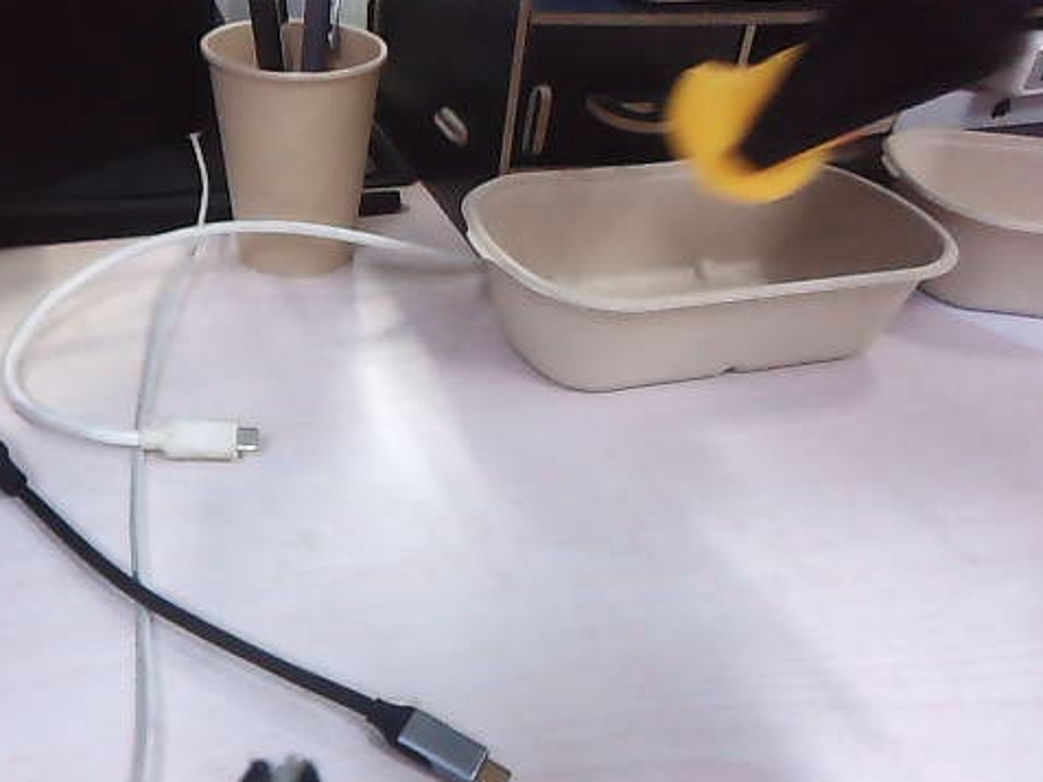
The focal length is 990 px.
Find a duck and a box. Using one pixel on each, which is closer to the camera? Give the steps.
Duck: at (727, 116), depth ≈ 31.9 cm
Box: at (694, 274), depth ≈ 45.2 cm
Comparison: 31.9 < 45.2
Answer: duck
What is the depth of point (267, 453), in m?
0.339
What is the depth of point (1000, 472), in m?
0.347
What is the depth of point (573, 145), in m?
0.430
